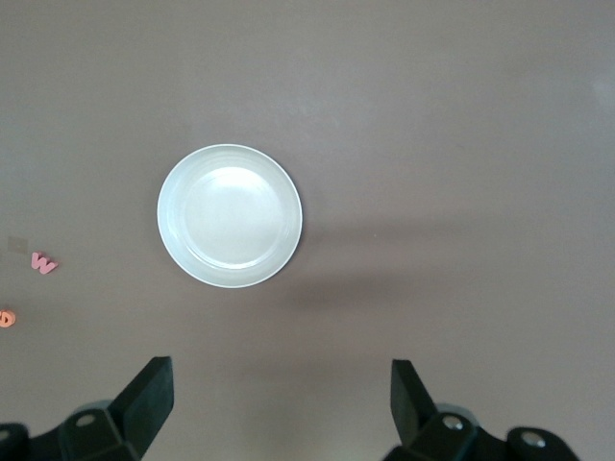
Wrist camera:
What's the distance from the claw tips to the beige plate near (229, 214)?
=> 38.7 cm
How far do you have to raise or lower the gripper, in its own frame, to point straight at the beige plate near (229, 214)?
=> up 4.2 cm
